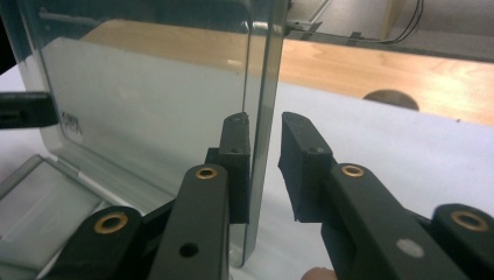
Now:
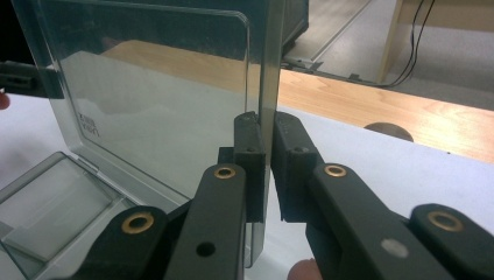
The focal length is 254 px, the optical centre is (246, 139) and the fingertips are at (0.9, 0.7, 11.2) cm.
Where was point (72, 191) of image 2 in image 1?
[54, 198]
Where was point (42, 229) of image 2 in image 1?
[28, 238]
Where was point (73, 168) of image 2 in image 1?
[52, 172]
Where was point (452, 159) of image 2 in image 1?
[462, 127]
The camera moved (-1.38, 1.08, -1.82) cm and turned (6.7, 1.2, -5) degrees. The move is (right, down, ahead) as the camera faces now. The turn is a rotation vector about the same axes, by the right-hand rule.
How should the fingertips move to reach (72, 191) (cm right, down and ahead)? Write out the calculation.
Match in image 1: (54, 198)
Lens distortion: small
Corrected for the turn = (54, 198) rotated by (-6.7, -1.2, 5) degrees = (33, 213)
Parallax in x = 33 - 72 = -39 px
Pixels from centre = 33 - 246 = -213 px
Depth = (focal length × move right - pixels from centre × move ahead) / parallax = (254 × (-1.38) - (-213) × (-1.82)) / (-39) = (-350.52 - 387.66) / (-39) = -738.18 / (-39) = 18.9 cm
Right of the camera ≈ -13.1 cm
Down from the camera ≈ 3.9 cm
From the fingertips = (right, down, depth) - fingertips = (-13.1, 3.9, 18.9) - (0.9, 0.7, 11.2) = (-14.0, 3.2, 7.7) cm
Between the fingers? no
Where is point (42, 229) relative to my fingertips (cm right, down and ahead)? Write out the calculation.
Match in image 1: (28, 238)
Lens distortion: small
Corrected for the turn = (28, 238) rotated by (-6.7, -1.2, 5) degrees = (-3, 255)
Parallax in x = -3 - 42 = -45 px
Pixels from centre = -3 - 246 = -249 px
Depth = (focal length × move right - pixels from centre × move ahead) / parallax = (254 × (-1.38) - (-249) × (-1.82)) / (-45) = (-350.52 - 453.18) / (-45) = -803.7 / (-45) = 17.9 cm
Right of the camera = (x - centre x) × depth / focal length = (42 - 246) × 17.9 / 254 = -14.4 cm
Down from the camera = (y - centre y) × depth / focal length = (229 - 139) × 17.9 / 254 = 6.3 cm
From the fingertips = (right, down, depth) - fingertips = (-14.4, 6.3, 17.9) - (0.9, 0.7, 11.2) = (-15.3, 5.6, 6.7) cm
Between the fingers? no
